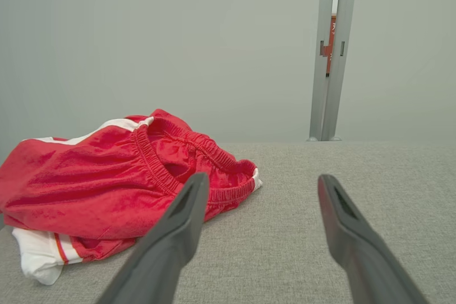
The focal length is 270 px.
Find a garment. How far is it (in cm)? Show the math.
Pixel: (109, 188)
Edges: (8, 225), (212, 139)
Size in the image = √((212 - 8)² + (225 - 139)²) = 221 px
True size ≈ 23.1 cm
Distance from the camera = focal length · true size / size in the image = 270 · 23.1 / 221 = 28.2 cm
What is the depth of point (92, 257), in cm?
25.0
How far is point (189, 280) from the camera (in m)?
0.234
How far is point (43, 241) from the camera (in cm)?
25.2
